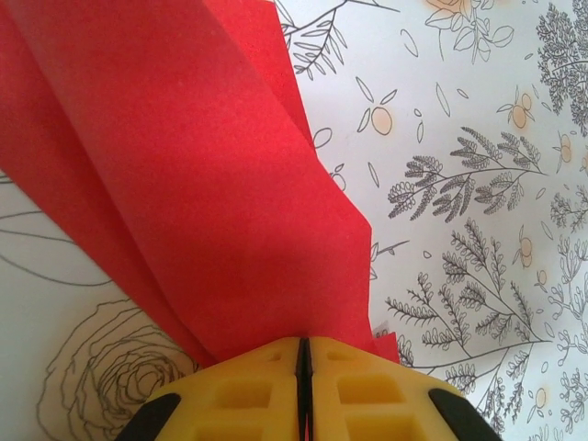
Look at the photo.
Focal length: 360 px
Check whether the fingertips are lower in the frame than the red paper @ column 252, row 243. yes
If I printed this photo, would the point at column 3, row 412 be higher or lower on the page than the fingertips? lower
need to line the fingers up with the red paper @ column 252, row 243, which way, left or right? left
